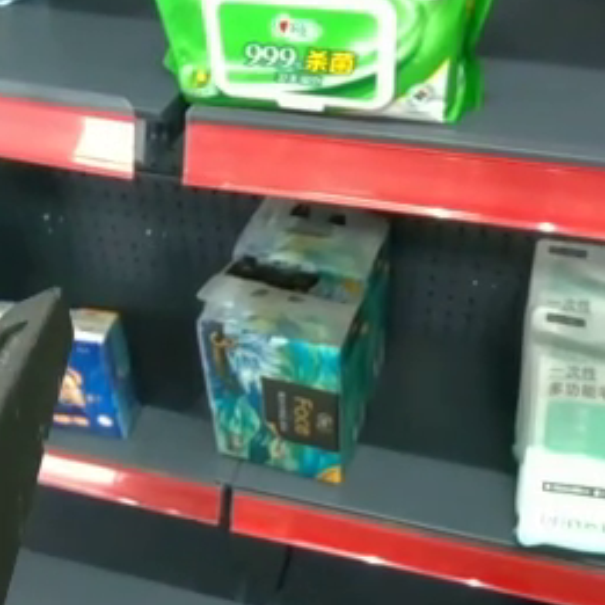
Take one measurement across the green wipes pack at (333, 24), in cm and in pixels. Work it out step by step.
Actual size ≈ 19.0 cm
Edge pixels: (163, 24), (483, 24)
Size in pixels = 483 - 163 = 320 px
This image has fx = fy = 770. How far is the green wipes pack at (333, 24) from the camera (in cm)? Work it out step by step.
Distance = focal length · actual size / size in pixels = 770 · 19.0 / 320 = 45.7 cm
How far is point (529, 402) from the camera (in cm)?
71.6
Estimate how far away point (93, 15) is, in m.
0.591
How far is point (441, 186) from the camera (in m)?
0.456
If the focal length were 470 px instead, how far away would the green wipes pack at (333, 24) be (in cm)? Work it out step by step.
Distance = focal length · actual size / size in pixels = 470 · 19.0 / 320 = 27.9 cm
